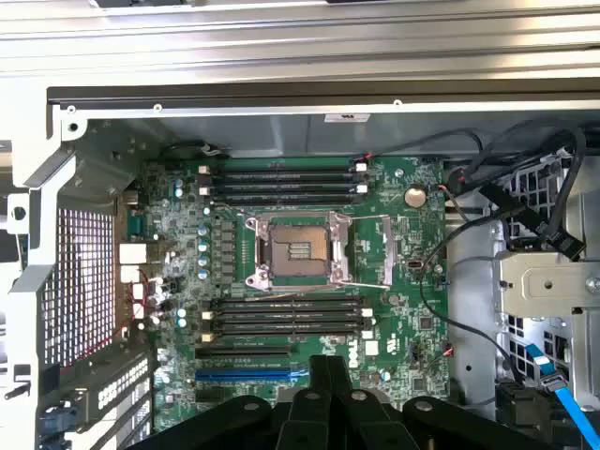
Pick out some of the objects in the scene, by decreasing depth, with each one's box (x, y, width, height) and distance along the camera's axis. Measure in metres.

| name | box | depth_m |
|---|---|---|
| black RAM slot | [217, 185, 141, 14] | 0.360 |
| black RAM slot | [215, 193, 145, 13] | 0.360 |
| black RAM slot | [215, 181, 142, 14] | 0.360 |
| black RAM slot | [212, 172, 156, 14] | 0.359 |
| black RAM slot | [214, 167, 150, 14] | 0.359 |
| metal CPU socket | [246, 211, 106, 81] | 0.357 |
| green motherboard | [128, 157, 320, 274] | 0.355 |
| black RAM slot | [217, 311, 143, 12] | 0.355 |
| black RAM slot | [212, 299, 149, 13] | 0.355 |
| black RAM slot | [213, 293, 150, 13] | 0.354 |
| black RAM slot | [216, 322, 147, 15] | 0.352 |
| black power cable | [451, 125, 149, 70] | 0.350 |
| black RAM slot | [195, 346, 97, 13] | 0.349 |
| blue PCIe slot | [195, 368, 111, 14] | 0.346 |
| black power cable | [158, 140, 63, 19] | 0.323 |
| black power cable | [356, 128, 128, 31] | 0.269 |

